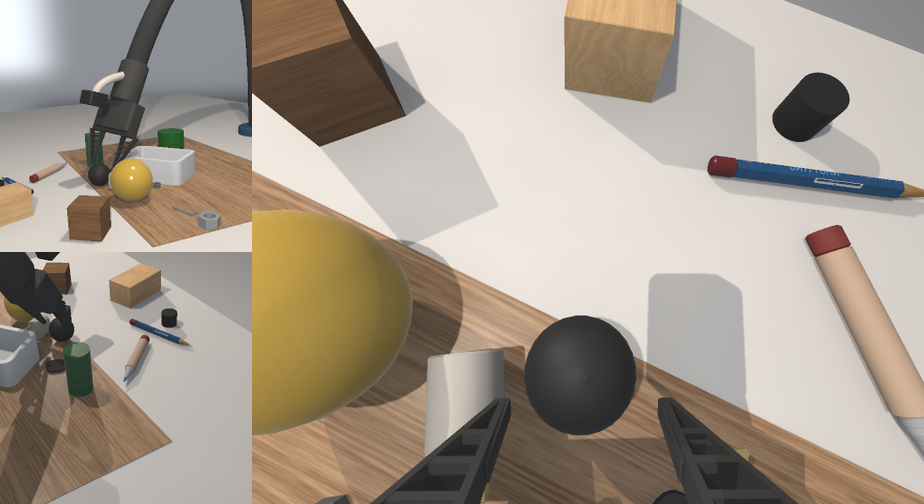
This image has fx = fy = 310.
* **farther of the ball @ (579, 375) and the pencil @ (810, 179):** the pencil
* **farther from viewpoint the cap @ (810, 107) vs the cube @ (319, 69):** the cap
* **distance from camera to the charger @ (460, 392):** 97 mm
